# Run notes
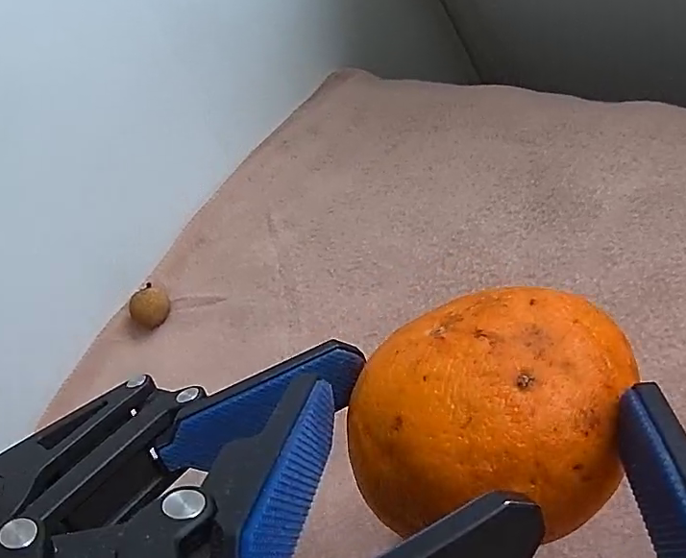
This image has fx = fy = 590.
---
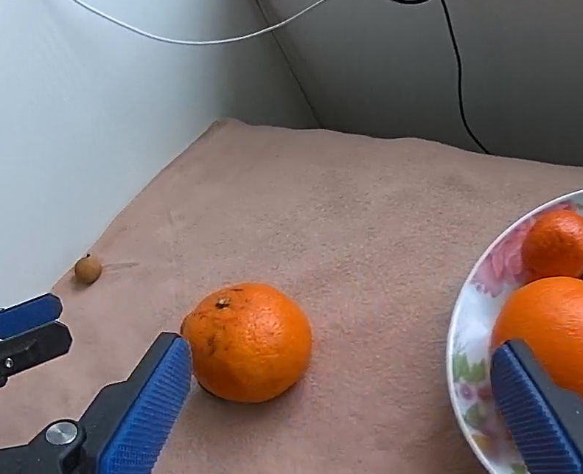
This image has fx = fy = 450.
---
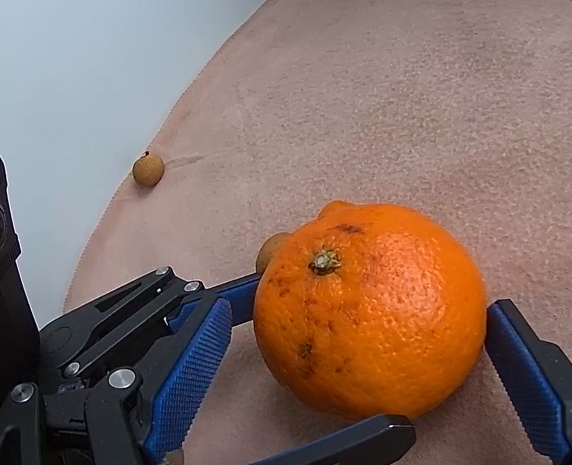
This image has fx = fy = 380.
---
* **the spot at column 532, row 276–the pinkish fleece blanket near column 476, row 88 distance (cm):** 9.4
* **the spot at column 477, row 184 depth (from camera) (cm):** 13.9
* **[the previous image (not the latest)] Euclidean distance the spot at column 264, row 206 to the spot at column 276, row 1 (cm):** 30.4
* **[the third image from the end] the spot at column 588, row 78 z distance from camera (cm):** 46.3
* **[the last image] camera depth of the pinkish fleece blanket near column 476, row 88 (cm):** 15.4
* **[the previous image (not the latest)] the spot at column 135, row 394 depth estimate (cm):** 8.9
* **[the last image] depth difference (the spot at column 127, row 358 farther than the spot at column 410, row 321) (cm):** 4.3
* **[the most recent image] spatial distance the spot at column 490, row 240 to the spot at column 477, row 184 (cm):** 2.5
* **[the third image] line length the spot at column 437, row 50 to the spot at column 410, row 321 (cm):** 15.8
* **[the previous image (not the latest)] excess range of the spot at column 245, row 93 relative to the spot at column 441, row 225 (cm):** 29.1
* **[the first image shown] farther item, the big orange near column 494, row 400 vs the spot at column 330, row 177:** spot at column 330, row 177
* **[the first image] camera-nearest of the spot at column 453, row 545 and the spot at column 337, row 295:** spot at column 453, row 545
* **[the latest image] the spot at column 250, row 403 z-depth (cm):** 17.0
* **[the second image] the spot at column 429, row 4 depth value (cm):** 38.7
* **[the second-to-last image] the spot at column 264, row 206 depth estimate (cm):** 39.3
